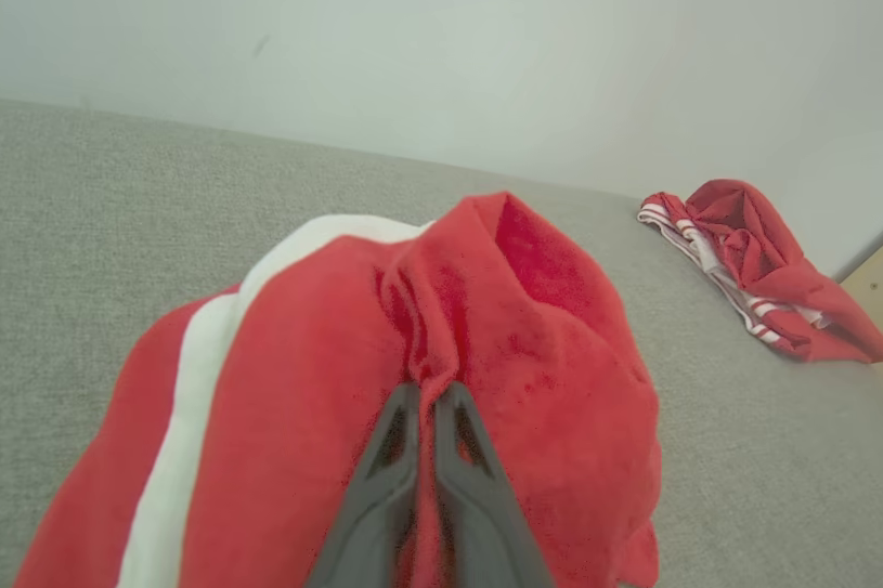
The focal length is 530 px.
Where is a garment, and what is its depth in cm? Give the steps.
Pixel: (725, 227)
Edge pixels: (737, 310), (800, 249)
Size in the image = √((800 - 737)² + (310 - 249)²) = 88 px
Physical size ≈ 6.3 cm
Distance = focal length × physical size / size in the image = 530 × 6.3 / 88 = 37.9 cm
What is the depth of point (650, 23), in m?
0.507
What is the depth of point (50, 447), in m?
0.144
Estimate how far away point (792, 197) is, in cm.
83.0
